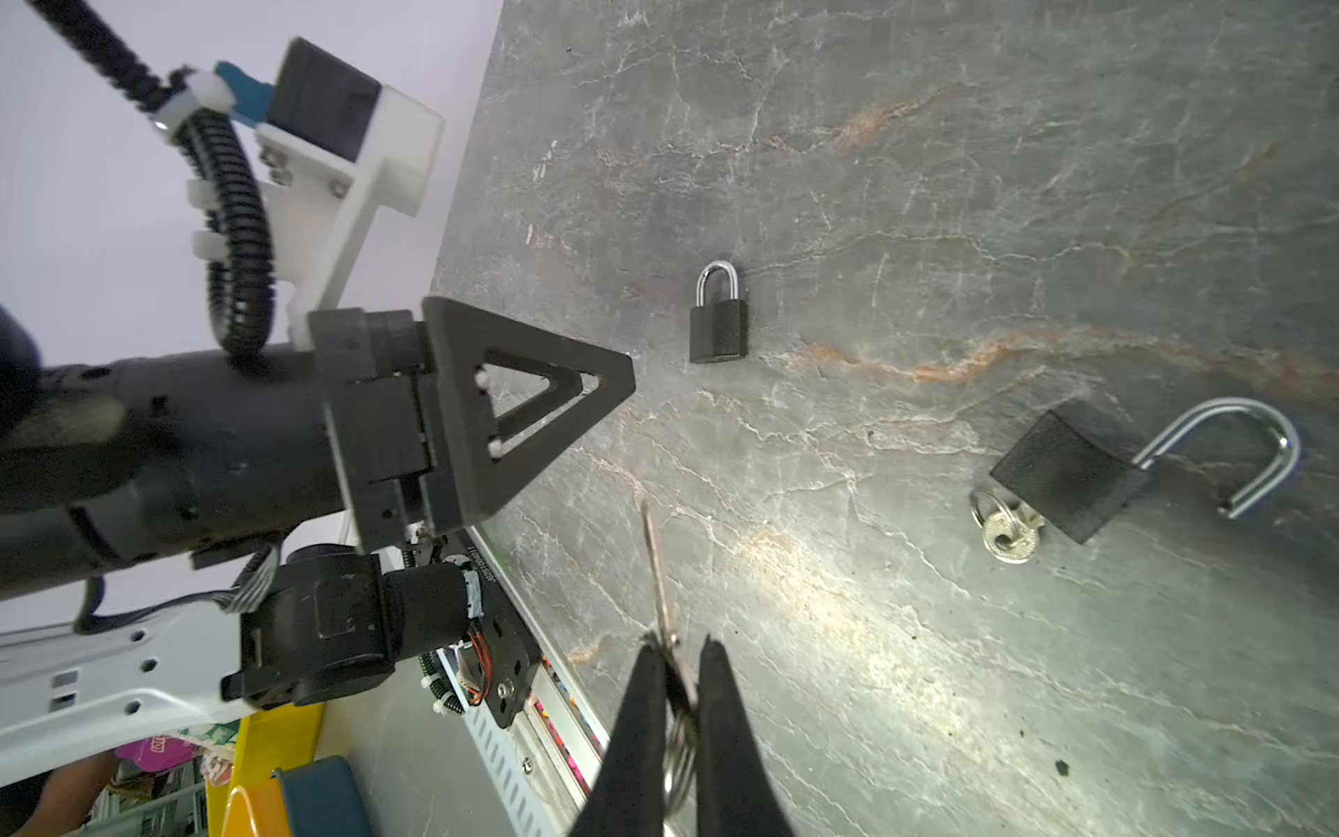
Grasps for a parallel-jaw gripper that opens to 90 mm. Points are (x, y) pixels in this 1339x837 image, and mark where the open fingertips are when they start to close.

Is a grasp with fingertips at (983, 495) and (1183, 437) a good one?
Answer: No

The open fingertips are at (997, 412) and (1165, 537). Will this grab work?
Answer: Yes

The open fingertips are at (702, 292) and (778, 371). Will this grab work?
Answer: No

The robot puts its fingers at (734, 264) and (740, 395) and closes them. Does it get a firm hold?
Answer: Yes

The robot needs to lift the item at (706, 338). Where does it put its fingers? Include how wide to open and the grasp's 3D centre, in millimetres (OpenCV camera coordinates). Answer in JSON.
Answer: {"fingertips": [[720, 261], [723, 404]], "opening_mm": 74, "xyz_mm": [24, -36, 255]}

